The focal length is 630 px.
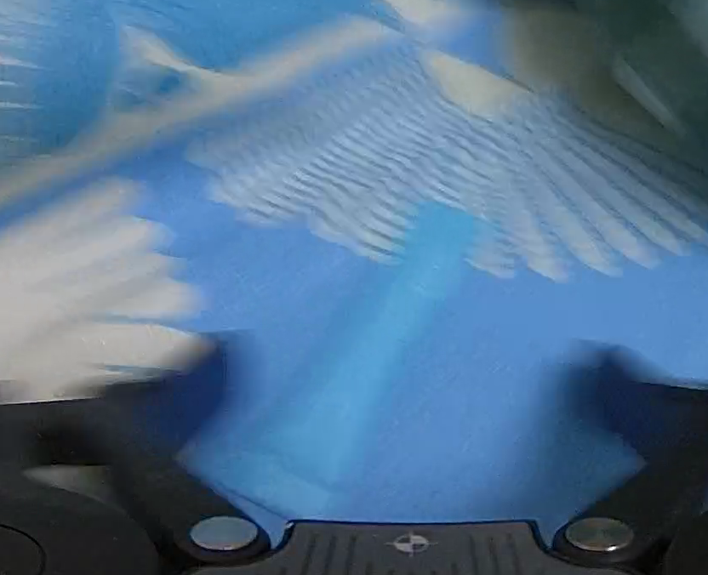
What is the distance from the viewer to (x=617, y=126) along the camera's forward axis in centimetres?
22.6

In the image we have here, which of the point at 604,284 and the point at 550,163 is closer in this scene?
the point at 604,284

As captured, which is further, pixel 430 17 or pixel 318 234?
pixel 430 17

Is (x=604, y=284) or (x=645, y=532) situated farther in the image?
(x=604, y=284)

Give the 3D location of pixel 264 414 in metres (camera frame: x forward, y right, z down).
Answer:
(0.146, -0.021, 0.030)

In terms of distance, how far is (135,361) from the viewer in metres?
0.153

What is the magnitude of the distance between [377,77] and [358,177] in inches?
2.03

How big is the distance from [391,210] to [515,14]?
0.144 metres

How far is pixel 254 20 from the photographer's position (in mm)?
204

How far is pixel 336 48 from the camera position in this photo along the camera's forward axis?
0.226m

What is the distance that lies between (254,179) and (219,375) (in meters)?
0.082

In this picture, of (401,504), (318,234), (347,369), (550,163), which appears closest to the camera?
(401,504)

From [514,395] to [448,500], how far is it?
0.108 ft

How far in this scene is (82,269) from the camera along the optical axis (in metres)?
0.168

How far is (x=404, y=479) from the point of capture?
0.449 ft

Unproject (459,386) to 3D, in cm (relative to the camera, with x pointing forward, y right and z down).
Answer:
(15.3, 2.5, 2.5)

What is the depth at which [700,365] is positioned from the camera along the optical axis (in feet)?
0.504

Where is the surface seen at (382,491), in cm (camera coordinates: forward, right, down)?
(13.4, 0.6, 4.5)

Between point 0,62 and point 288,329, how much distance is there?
0.110m

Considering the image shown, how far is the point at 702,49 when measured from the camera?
7.50 inches

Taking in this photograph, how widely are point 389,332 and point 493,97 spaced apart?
0.117 meters

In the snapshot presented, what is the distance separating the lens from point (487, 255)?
183 millimetres

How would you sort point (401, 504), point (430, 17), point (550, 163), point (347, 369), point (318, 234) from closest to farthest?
point (401, 504), point (347, 369), point (318, 234), point (550, 163), point (430, 17)
